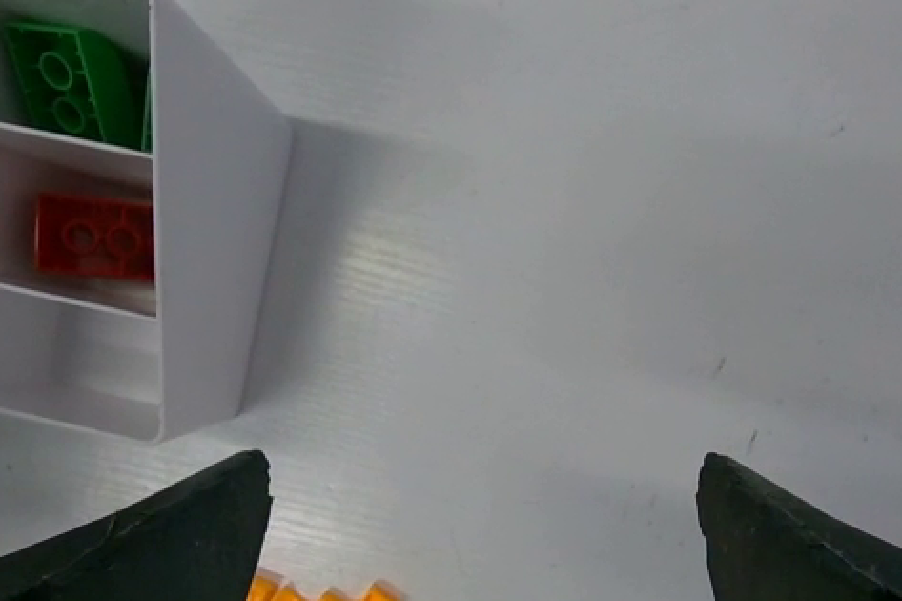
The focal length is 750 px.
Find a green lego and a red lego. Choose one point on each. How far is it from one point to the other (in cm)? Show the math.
Green lego: pixel (75, 79), depth ≈ 27.1 cm
Red lego: pixel (98, 235), depth ≈ 29.9 cm
Gap in the image plane ≈ 5.3 cm
Depth gap = 29.9 − 27.1 = 2.8 cm
Straight-line distance = √(gap in the image plane² + depth gap²) = √(5.3² + 2.8²) = 6.0 cm
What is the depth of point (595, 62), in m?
0.33
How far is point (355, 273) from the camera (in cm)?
33.9
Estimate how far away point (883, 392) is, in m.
0.33
